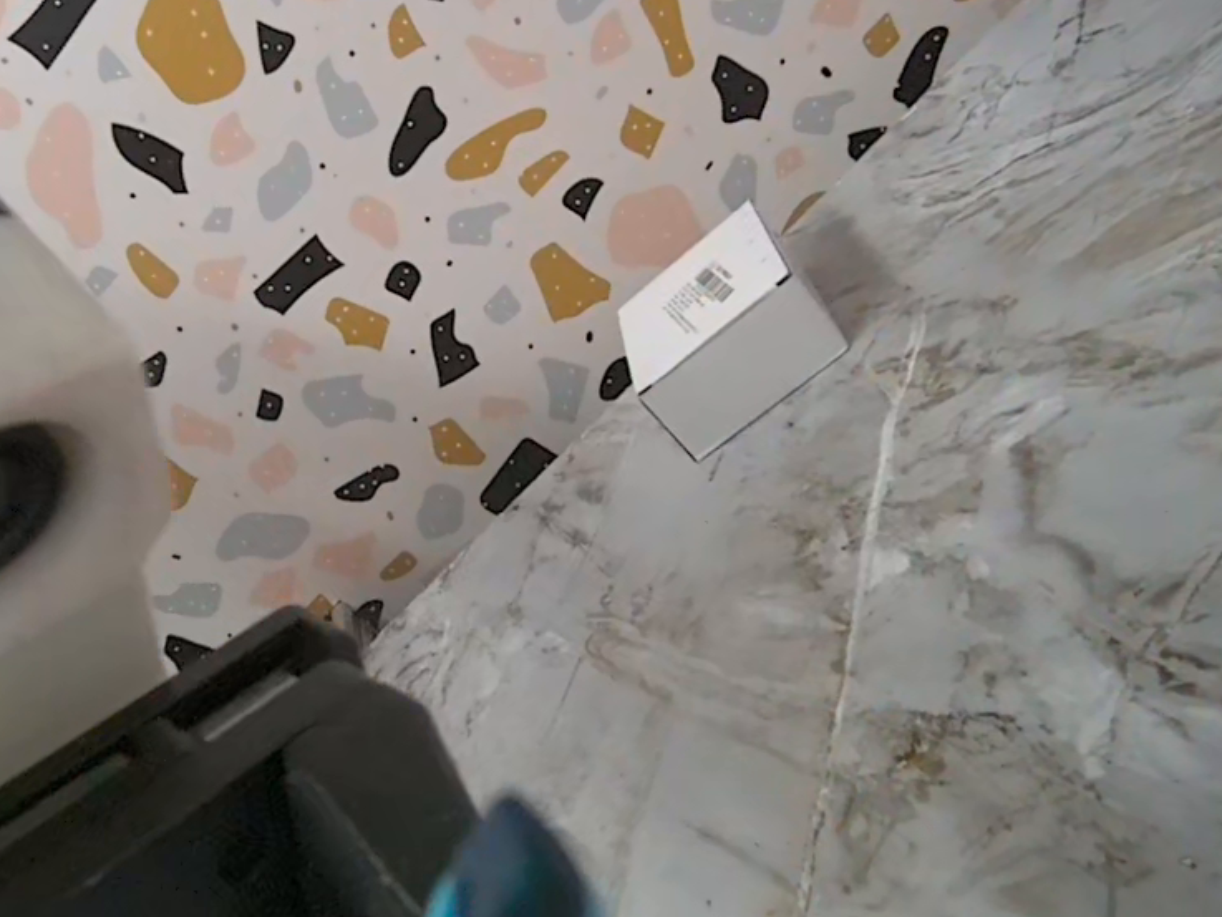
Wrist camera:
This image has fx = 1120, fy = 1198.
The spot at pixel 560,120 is 5 inches above the table.
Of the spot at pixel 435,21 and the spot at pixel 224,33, the spot at pixel 435,21 is lower.
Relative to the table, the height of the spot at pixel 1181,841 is 0 inches.
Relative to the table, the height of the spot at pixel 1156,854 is 0 inches.
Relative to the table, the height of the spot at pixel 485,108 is 6 inches.
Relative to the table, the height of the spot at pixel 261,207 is 8 inches.
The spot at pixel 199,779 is 10 inches above the table.
